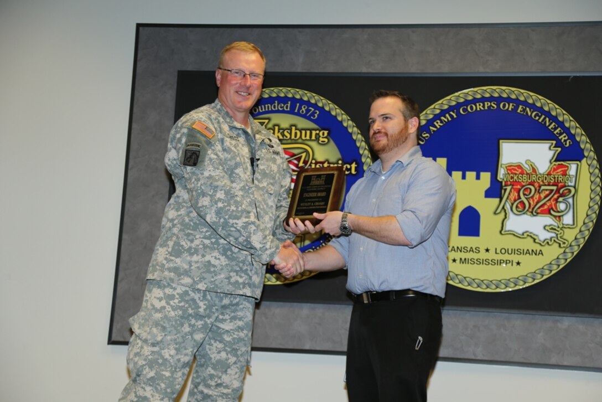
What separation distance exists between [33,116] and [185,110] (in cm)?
96

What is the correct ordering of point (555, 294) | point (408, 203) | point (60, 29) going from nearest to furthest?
1. point (408, 203)
2. point (555, 294)
3. point (60, 29)

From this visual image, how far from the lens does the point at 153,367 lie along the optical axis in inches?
92.0

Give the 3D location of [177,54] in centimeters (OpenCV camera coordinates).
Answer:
(-74, -87, 359)

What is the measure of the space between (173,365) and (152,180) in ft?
4.61

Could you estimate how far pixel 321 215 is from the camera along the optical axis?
2668 millimetres

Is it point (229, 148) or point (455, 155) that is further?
point (455, 155)

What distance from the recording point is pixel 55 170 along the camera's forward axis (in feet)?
11.8

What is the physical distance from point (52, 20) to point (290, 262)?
231 centimetres

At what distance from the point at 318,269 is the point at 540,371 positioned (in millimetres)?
1358

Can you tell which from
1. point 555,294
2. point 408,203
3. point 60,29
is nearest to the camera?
point 408,203

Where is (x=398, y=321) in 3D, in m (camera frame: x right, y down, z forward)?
(0.38, 0.48, 2.36)

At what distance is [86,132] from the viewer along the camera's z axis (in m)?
3.60

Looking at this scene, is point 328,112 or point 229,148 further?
point 328,112

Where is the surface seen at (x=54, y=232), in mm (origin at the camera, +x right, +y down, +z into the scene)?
(-1453, 184, 3541)

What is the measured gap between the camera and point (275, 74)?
11.5 feet

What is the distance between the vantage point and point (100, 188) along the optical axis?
11.7ft

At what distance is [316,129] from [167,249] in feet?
4.26

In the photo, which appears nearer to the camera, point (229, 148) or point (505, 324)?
point (229, 148)

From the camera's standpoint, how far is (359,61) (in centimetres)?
346

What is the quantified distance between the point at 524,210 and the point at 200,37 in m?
2.10

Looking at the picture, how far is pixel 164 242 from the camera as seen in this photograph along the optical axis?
97.7 inches

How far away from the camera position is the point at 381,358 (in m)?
2.36
